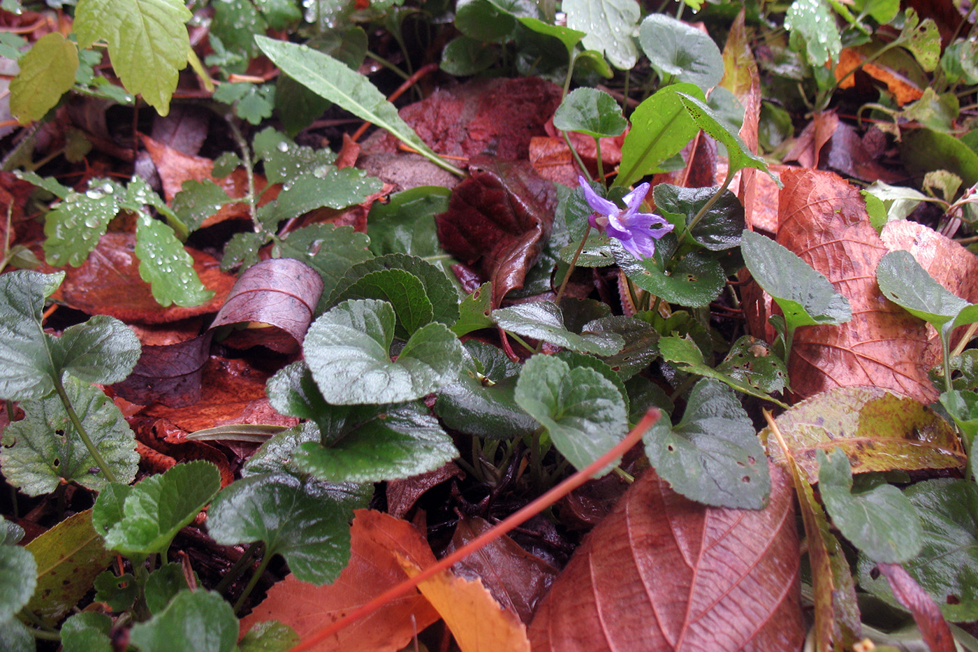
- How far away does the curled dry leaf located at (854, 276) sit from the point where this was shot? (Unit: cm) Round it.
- About 18cm.
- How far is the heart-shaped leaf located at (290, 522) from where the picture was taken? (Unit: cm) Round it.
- It's roughly 13cm from the lens.
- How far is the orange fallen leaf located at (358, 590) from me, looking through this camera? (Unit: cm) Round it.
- Somewhere near 14cm.
